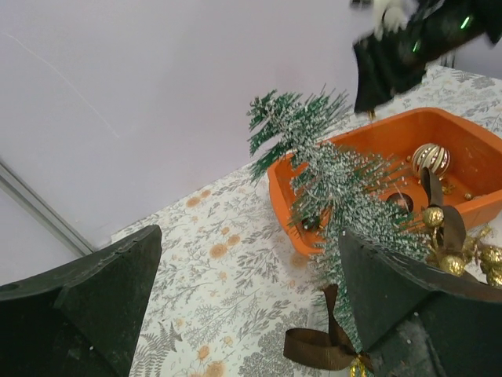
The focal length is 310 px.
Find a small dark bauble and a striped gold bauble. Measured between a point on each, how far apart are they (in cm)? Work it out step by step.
Small dark bauble: pixel (405, 199), depth ≈ 55.3 cm
Striped gold bauble: pixel (433, 156), depth ≈ 57.4 cm
Offset in the image plane ≈ 10.4 cm
Depth offset = 57.4 - 55.3 = 2.1 cm
Total distance = √(offset in the image plane² + depth offset²) = √(10.4² + 2.1²) = 10.6 cm
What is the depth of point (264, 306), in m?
0.536
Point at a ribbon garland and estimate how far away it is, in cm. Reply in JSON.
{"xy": [309, 347], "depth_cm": 21.4}
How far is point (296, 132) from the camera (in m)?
0.184
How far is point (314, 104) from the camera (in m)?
0.186
